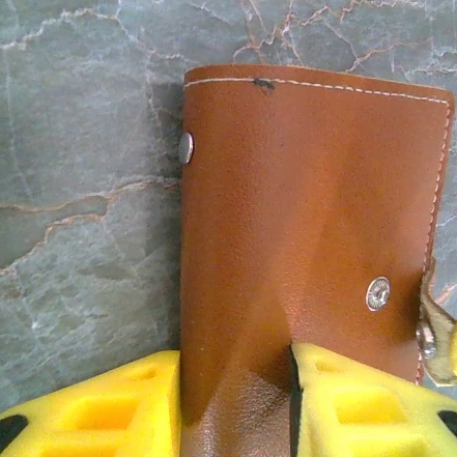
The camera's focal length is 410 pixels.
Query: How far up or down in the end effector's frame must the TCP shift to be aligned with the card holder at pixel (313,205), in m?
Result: 0.036 up
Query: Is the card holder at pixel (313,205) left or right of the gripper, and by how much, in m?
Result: 0.015 to the right
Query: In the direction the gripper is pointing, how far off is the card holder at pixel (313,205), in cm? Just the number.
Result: 1.0
